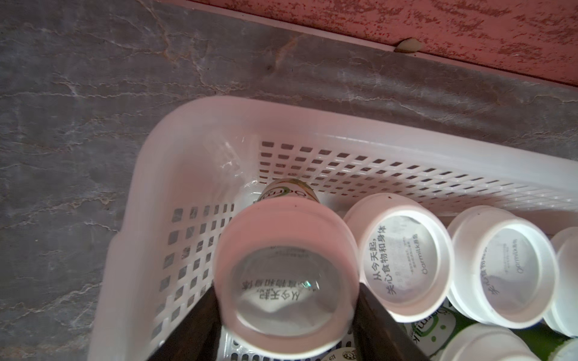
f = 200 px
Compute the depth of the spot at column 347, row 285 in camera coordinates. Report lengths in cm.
Roughly 7.7 centimeters
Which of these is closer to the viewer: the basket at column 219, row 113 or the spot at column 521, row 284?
The basket at column 219, row 113
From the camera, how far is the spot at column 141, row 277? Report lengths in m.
Roughly 0.085 meters
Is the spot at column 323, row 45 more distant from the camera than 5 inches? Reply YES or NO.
YES
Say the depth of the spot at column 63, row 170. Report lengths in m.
Roughly 0.176 meters
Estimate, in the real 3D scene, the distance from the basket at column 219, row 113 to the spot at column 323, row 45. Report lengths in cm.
Roughly 17.2 centimeters
